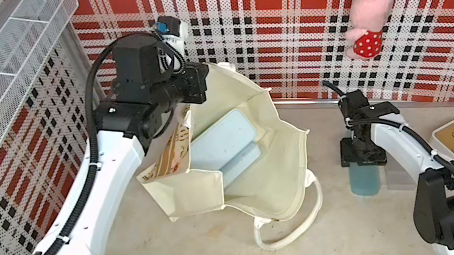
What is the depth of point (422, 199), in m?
0.656
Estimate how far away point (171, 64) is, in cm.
72.3
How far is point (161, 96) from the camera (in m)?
0.643
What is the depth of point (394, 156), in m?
0.750
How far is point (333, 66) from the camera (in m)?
1.207
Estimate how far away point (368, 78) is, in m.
1.244
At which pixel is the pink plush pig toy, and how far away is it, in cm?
(364, 38), 99.7 cm
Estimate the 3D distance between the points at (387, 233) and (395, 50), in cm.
52.1
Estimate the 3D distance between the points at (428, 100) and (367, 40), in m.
0.386
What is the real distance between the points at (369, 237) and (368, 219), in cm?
5.6
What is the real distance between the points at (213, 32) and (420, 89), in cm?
65.1
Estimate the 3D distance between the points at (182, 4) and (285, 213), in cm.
58.5
